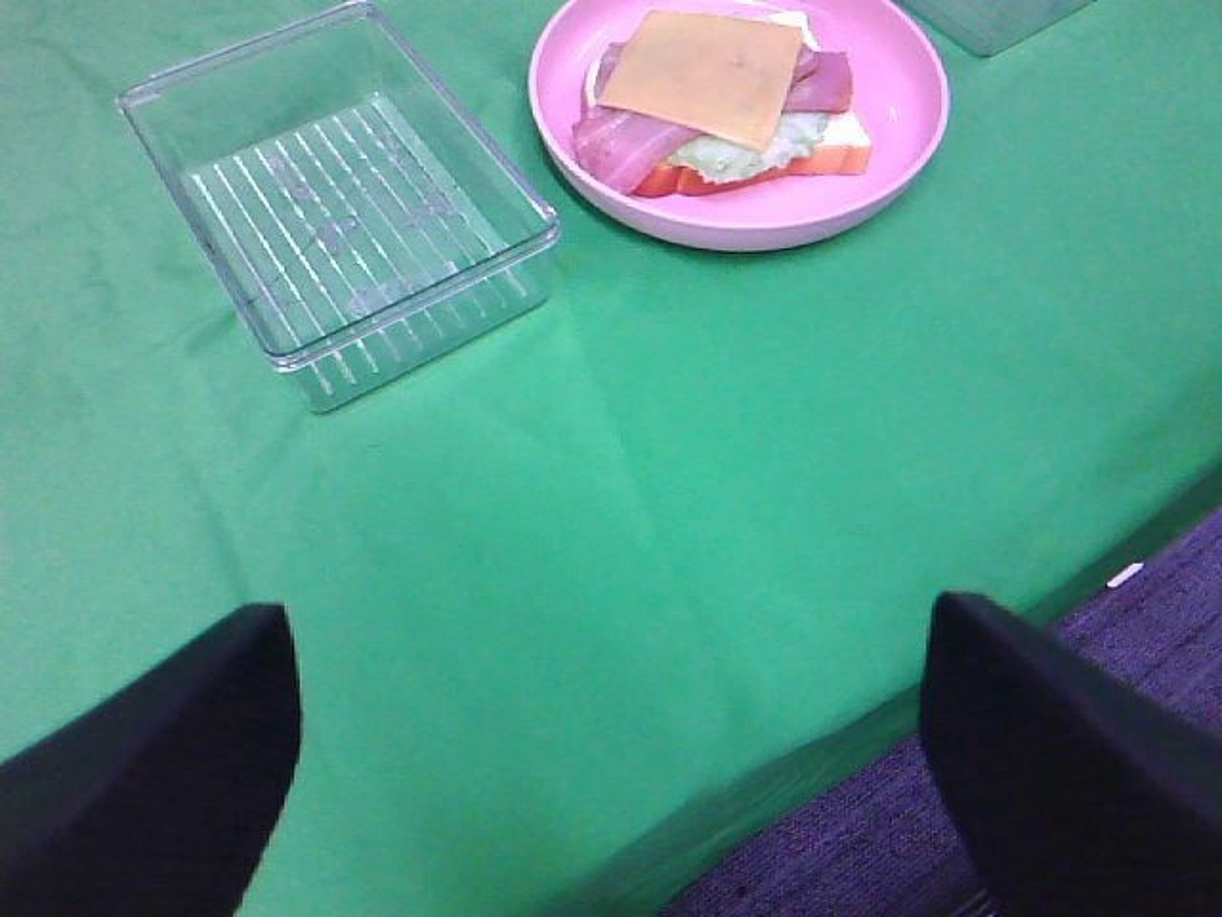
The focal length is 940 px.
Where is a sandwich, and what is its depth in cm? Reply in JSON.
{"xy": [707, 104], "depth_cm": 46.1}
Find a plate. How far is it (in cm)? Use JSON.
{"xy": [902, 96], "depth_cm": 49.5}
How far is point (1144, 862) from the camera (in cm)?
7.7
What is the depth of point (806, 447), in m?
0.401
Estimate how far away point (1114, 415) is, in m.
0.411
